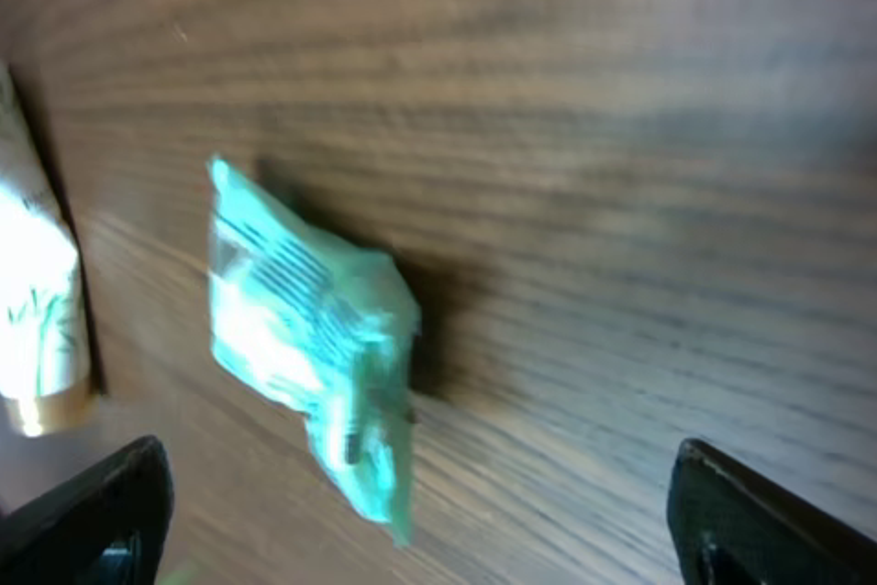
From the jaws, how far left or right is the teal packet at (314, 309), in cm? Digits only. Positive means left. 3.0
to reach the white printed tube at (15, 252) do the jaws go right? No
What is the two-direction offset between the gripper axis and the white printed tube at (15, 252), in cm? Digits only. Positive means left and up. 21.9, -6.1
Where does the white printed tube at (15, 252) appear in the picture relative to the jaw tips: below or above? Above
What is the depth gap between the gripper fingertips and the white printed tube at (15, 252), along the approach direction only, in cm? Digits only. 21.8
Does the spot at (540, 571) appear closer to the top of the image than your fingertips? No
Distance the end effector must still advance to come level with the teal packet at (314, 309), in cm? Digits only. 8.0
